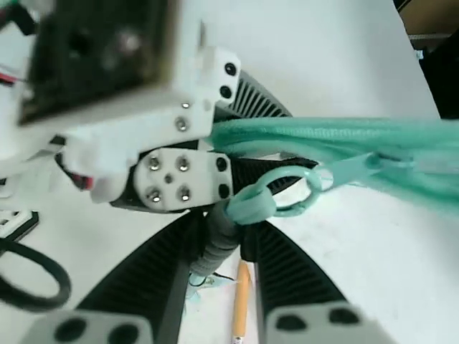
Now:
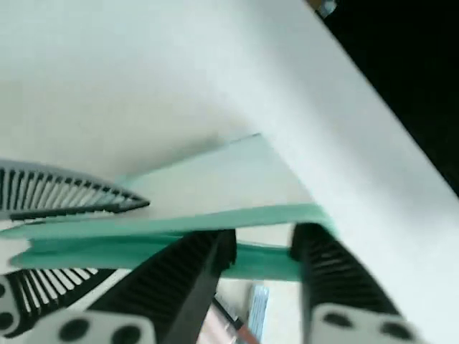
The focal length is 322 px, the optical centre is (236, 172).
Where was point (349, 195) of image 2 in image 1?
[392, 256]
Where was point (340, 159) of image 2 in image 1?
[391, 223]
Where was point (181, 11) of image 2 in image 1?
[301, 68]
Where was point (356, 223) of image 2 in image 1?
[392, 282]
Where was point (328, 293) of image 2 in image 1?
on the gripper
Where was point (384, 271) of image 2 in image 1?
[405, 334]
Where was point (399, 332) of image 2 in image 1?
on the gripper
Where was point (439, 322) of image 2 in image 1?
out of view
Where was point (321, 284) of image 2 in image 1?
on the gripper
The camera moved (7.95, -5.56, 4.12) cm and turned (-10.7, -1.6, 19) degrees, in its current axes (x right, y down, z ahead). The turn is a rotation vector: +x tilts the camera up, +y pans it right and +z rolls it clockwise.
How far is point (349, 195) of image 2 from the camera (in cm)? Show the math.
Match in image 1: (392, 256)
Lens distortion: small
With the camera's turn undone = (392, 256) rotated by (10.7, 1.6, -19) degrees = (410, 140)
Parallax in x = 410 - 349 = 61 px
Pixels from centre = 410 - 236 = 174 px
Depth = (focal length * move right - pixels from centre * move ahead) / parallax = (322 * 7.95 - 174 * 4.12) / 61 = (2559.9 - 716.88) / 61 = 1843.02 / 61 = 30.2 cm
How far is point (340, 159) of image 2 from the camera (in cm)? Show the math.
Match in image 1: (391, 223)
Lens distortion: small
With the camera's turn undone = (391, 223) rotated by (10.7, 1.6, -19) degrees = (401, 108)
Parallax in x = 401 - 340 = 61 px
Pixels from centre = 401 - 236 = 165 px
Depth = (focal length * move right - pixels from centre * move ahead) / parallax = (322 * 7.95 - 165 * 4.12) / 61 = (2559.9 - 679.8) / 61 = 1880.1 / 61 = 30.8 cm
